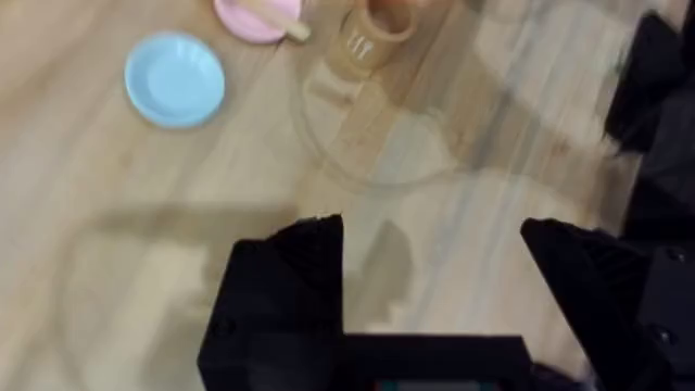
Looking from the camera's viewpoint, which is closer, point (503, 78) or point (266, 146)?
point (266, 146)

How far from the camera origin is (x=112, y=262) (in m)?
0.318

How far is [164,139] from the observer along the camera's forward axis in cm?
34.1

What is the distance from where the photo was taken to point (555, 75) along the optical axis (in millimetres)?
481

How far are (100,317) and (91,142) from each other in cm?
14.1

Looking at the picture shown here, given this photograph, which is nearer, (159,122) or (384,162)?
(159,122)

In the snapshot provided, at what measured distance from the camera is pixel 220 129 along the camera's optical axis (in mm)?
356

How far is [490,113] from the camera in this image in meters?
0.445

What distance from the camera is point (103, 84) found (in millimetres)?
332

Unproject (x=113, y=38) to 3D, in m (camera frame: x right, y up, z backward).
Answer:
(-0.197, 0.137, -0.337)

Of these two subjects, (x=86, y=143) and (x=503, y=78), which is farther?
(x=503, y=78)

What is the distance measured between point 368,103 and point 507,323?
0.885 feet

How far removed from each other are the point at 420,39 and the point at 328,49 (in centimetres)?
10.7

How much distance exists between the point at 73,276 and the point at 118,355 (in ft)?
0.235

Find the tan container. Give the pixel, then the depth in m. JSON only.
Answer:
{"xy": [374, 32], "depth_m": 0.348}

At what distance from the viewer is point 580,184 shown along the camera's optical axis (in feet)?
1.542

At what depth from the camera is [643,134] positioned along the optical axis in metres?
0.474

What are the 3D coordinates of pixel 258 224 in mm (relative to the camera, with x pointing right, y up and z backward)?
(-77, -22, -355)
